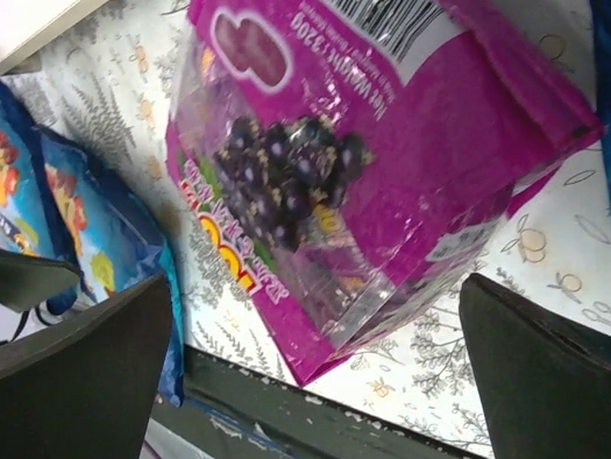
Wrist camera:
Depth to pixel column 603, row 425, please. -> 7.3 cm
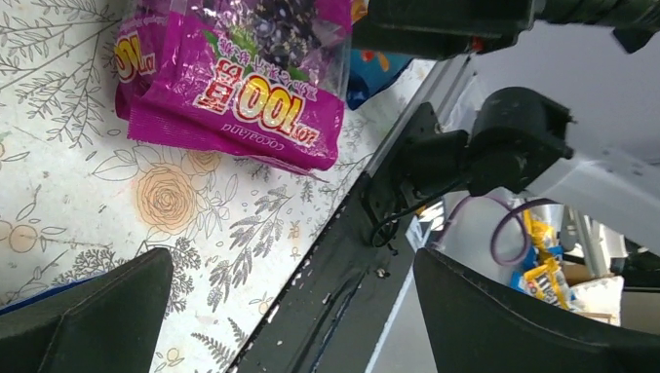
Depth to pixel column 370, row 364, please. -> 37.5 cm
